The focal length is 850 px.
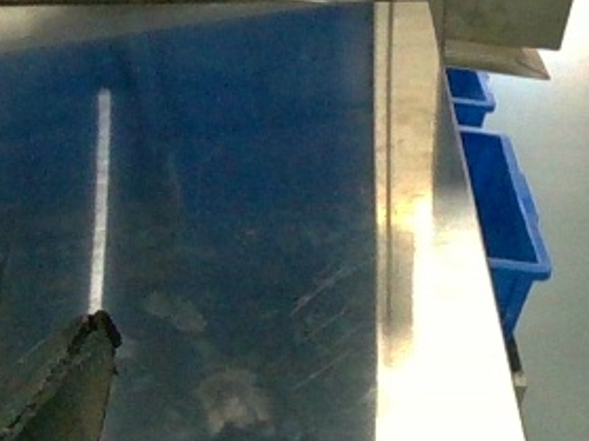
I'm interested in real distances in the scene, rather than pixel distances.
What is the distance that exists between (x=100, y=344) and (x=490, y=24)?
760 mm

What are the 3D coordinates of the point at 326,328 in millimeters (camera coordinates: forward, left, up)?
(410, -16, -51)

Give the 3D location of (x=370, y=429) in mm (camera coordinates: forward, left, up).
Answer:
(358, -32, -86)

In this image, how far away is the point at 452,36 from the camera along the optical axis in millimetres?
813

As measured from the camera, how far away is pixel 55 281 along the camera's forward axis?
452mm

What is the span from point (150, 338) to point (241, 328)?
0.139 ft

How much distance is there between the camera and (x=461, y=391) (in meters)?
0.372

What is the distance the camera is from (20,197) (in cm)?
51.8

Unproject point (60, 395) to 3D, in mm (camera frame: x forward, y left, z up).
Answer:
(93, 24, -18)

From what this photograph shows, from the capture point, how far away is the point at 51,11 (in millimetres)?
754

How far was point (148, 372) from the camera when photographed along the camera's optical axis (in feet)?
1.291

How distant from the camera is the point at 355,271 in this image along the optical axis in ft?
1.456

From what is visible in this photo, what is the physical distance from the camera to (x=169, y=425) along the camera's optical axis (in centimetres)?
36.8

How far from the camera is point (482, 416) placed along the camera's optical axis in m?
0.359
